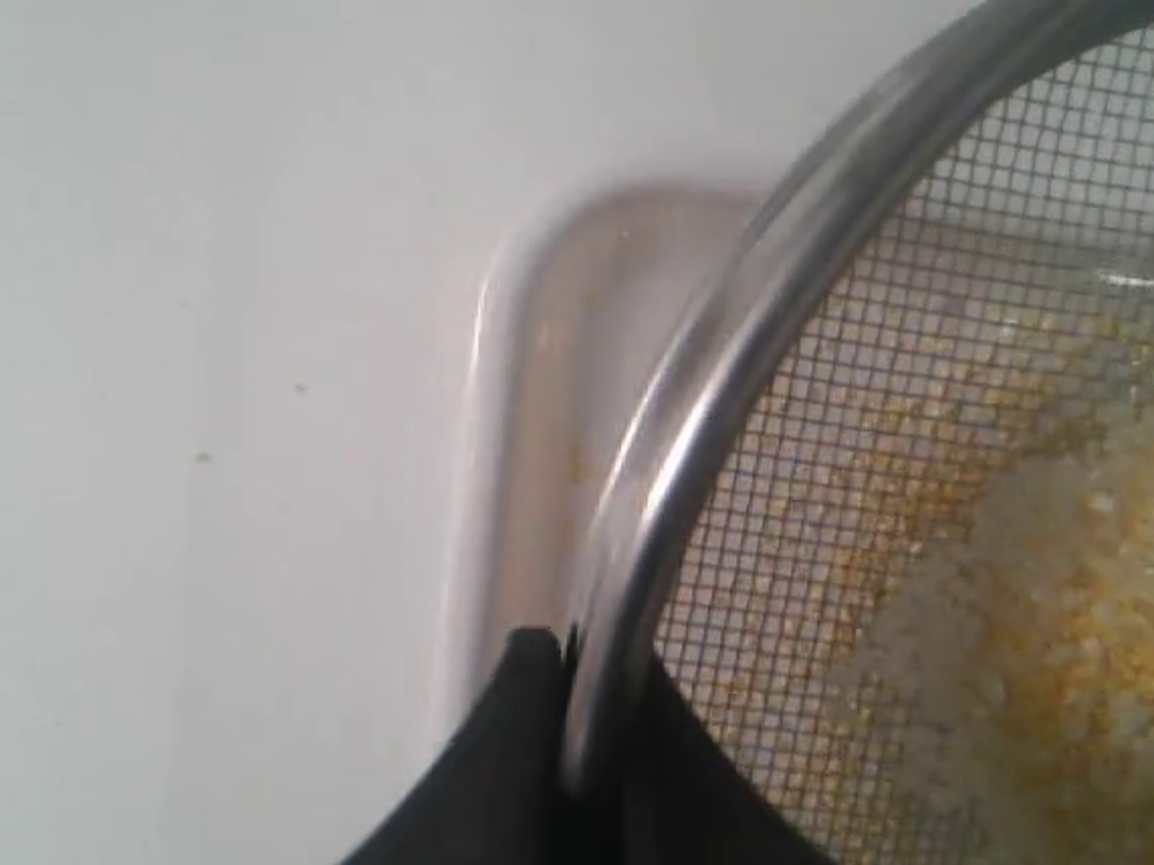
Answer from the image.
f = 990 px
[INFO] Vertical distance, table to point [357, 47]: 0.0 inches
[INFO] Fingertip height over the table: 2.3 inches
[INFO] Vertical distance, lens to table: 6.7 inches
